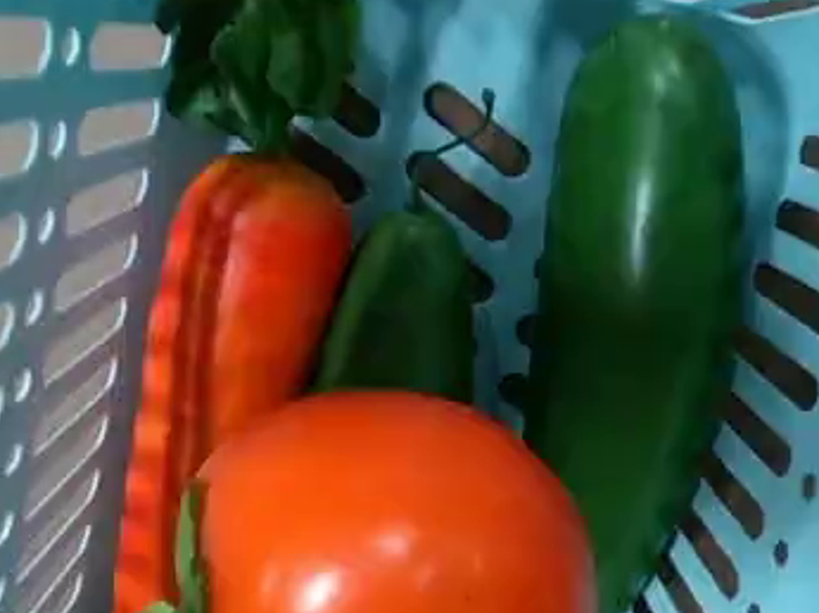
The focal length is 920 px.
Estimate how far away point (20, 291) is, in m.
0.169
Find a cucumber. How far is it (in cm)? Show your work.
Location: (639, 302)
Edge pixels: (539, 305), (734, 328)
Apparent span = √((734 - 539)² + (328 - 305)²) = 196 px
Real span ≈ 4.8 cm
Distance = focal length × real span / apparent span = 920 × 4.8 / 196 = 22.5 cm
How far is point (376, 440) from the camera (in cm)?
13.2
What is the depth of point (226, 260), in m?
0.206
